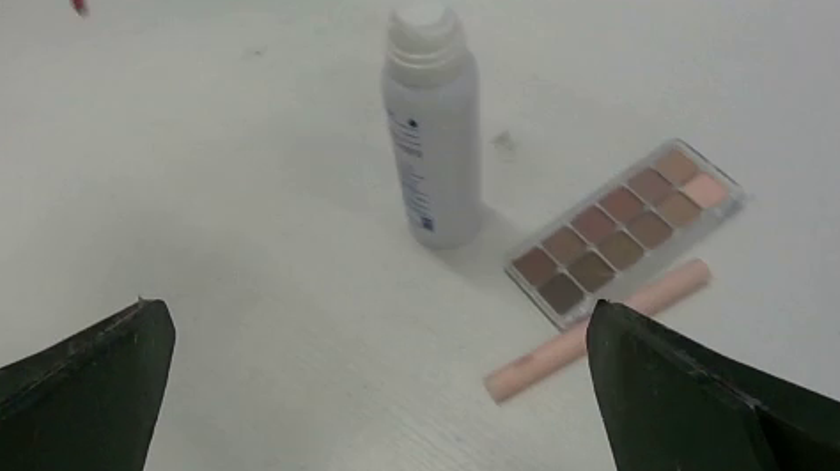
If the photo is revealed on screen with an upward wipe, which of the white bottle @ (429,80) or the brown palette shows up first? The brown palette.
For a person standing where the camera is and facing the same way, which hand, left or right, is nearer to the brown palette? Right.
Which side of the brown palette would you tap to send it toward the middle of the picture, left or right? Right.
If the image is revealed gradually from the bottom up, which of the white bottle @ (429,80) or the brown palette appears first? The brown palette.
